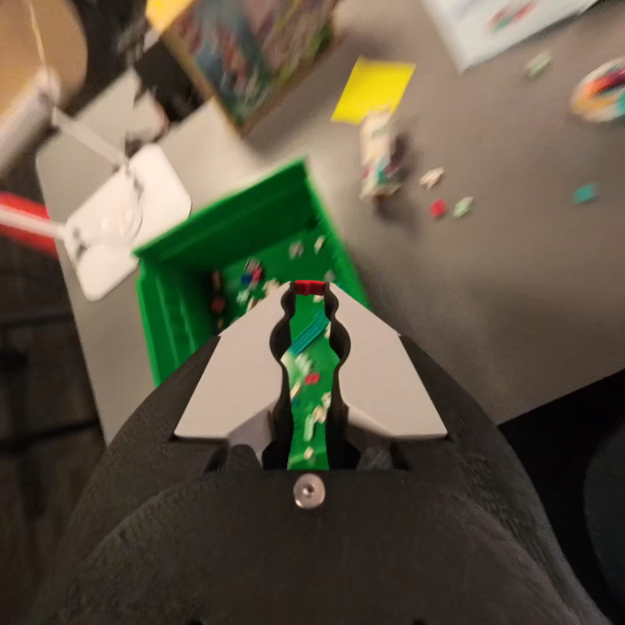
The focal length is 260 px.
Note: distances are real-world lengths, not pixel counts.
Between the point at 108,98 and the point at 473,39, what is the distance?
59.1 centimetres

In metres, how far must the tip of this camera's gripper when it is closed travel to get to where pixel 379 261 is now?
0.186

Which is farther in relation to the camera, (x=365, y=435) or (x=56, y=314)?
(x=56, y=314)

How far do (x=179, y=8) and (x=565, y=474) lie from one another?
64.4 cm

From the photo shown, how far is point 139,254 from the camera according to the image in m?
0.284

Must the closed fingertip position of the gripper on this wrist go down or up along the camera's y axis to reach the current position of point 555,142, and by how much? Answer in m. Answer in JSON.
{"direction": "up", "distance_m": 0.167}

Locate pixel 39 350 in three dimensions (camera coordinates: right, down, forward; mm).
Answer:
(-1458, 203, 1402)

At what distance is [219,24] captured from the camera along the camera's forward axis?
0.278 meters

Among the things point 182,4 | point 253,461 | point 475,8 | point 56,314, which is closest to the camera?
point 253,461

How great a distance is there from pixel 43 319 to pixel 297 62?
1.382 m

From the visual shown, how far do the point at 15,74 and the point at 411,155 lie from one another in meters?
0.407

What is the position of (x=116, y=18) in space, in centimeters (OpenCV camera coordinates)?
(-119.9, -180.0, 160.5)

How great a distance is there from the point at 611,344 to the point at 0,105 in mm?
624

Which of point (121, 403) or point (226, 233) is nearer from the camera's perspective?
point (226, 233)

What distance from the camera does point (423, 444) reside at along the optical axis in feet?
0.205

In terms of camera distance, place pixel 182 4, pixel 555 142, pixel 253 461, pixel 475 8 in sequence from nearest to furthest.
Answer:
1. pixel 253 461
2. pixel 182 4
3. pixel 555 142
4. pixel 475 8

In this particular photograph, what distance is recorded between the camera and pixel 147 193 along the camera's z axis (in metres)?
0.419

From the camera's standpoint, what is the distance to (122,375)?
38.9cm

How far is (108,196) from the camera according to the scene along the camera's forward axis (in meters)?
0.436

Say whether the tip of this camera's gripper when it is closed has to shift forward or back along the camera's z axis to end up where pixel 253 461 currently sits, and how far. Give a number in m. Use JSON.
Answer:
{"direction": "back", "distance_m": 0.094}

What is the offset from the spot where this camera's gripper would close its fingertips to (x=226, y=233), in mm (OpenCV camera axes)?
(-99, -76, 150)

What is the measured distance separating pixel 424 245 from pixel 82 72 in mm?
403

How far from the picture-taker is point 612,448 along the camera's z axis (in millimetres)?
275

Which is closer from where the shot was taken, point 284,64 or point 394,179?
point 394,179

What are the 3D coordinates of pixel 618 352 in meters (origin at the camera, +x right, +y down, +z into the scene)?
(0.285, 0.037, 0.245)

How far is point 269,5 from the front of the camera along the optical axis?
0.946ft

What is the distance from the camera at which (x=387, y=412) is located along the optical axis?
69 millimetres
